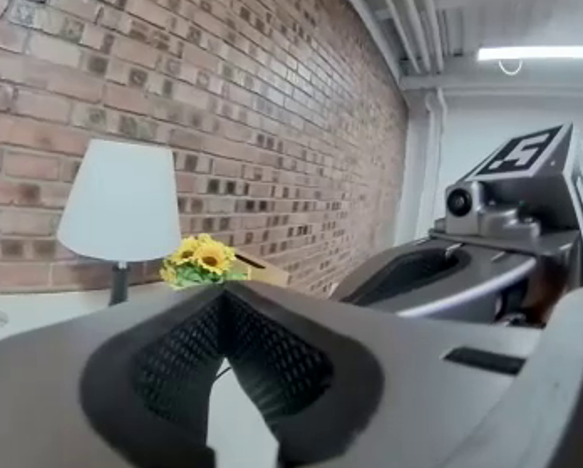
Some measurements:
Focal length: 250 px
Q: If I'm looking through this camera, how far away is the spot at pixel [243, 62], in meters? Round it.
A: Close to 0.69 m.
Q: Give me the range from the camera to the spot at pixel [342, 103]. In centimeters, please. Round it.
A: About 138 cm from the camera.
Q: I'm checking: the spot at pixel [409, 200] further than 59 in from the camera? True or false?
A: True.
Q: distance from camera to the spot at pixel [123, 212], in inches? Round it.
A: I'd estimate 12 in.
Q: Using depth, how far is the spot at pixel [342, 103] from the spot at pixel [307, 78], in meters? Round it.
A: About 0.43 m apart.
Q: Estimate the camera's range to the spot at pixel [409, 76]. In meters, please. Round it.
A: Its depth is about 2.62 m.
